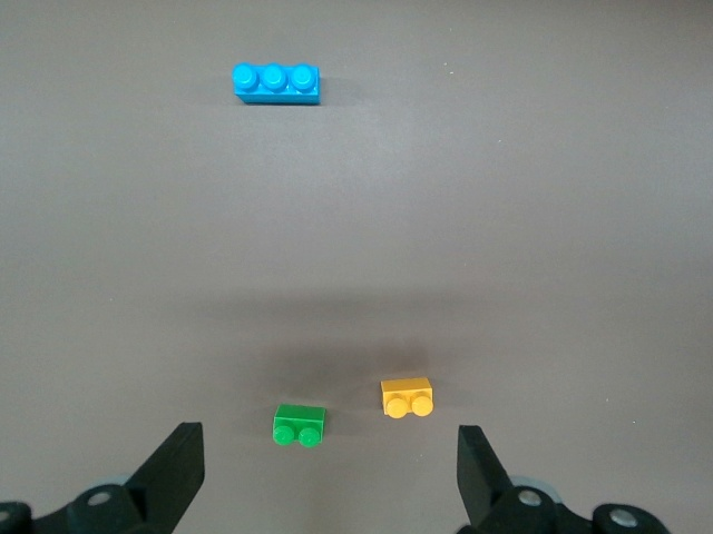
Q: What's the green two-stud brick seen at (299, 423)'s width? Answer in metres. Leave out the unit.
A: 0.064
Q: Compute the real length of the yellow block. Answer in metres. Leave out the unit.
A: 0.064
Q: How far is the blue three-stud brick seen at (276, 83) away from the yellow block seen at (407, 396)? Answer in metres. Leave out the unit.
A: 0.400
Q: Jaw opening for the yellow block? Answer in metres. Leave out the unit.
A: 0.046
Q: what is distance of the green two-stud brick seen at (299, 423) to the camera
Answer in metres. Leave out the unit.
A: 0.541
